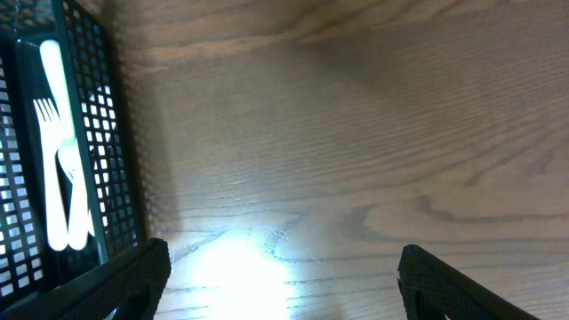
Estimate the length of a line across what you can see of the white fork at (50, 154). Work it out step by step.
True size ≈ 15.8 cm
Opposite edges: (45, 99), (61, 249)
Apparent size = √((61 − 45)² + (249 − 99)²) = 151 px
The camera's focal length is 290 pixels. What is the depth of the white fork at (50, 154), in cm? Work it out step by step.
Distance from the camera = focal length × true size ÷ apparent size = 290 × 15.8 ÷ 151 = 30.3 cm
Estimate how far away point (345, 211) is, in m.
0.305
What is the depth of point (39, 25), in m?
0.292
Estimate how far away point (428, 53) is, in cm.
29.6
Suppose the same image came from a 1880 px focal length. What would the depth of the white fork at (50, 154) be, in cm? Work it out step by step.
Distance from the camera = focal length × true size ÷ apparent size = 1880 × 15.8 ÷ 151 = 196.7 cm
